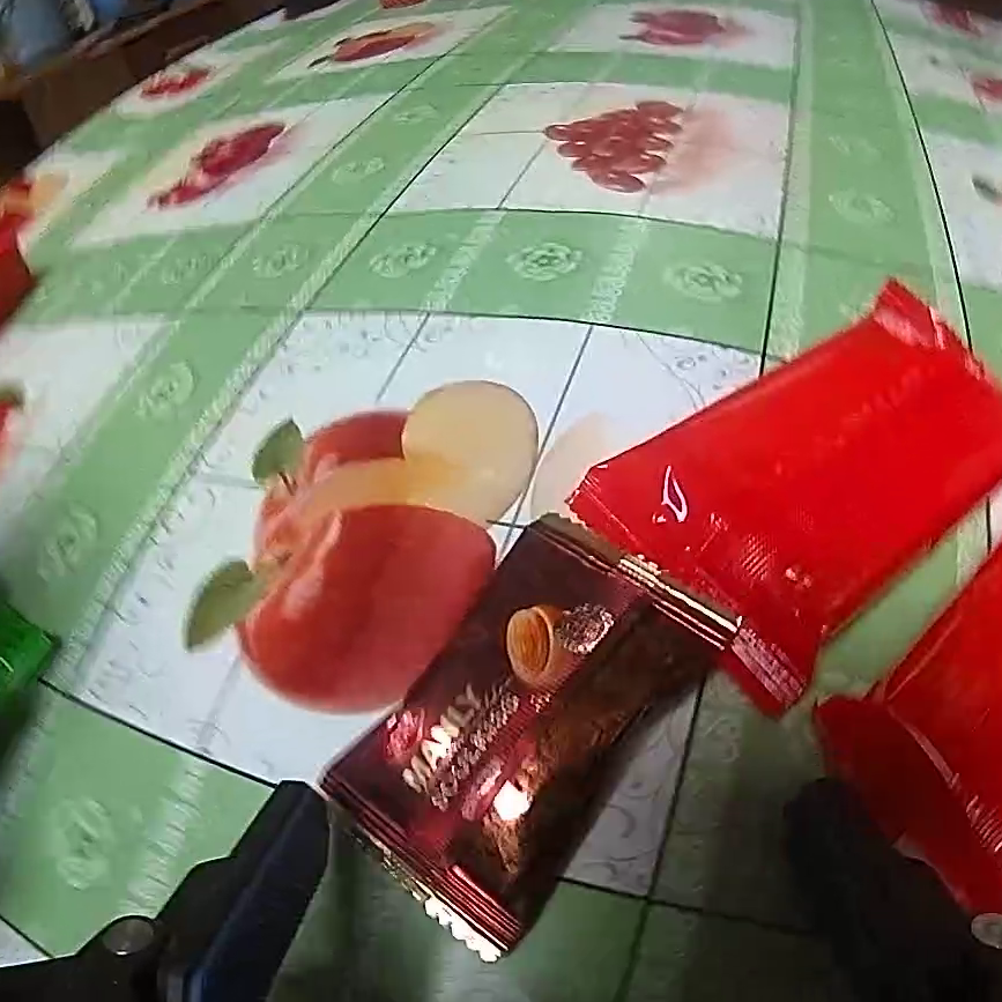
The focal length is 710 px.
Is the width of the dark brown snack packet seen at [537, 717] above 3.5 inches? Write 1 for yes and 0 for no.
0
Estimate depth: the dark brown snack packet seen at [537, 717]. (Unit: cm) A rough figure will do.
12 centimetres
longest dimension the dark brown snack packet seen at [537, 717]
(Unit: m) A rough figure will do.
0.07 metres
